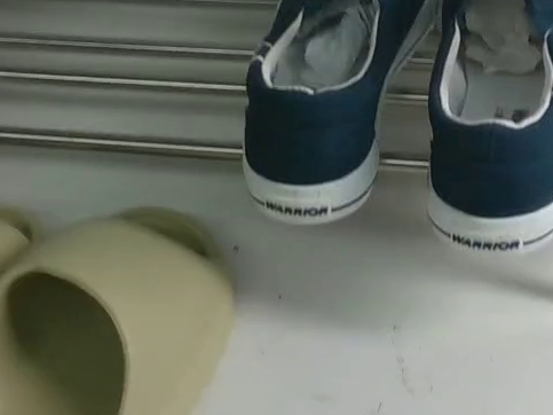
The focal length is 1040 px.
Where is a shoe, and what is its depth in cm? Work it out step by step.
Pixel: (358, 5)
Edge pixels: (262, 43), (385, 89)
Size in pixels = sqrt((385 - 262)^2 + (89 - 43)^2) = 131 px
Physical size: about 6.7 cm
Depth = focal length * physical size / size in pixels = 1040 * 6.7 / 131 = 53.2 cm
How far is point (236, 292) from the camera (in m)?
0.601
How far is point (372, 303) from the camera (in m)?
0.587
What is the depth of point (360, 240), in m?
0.625
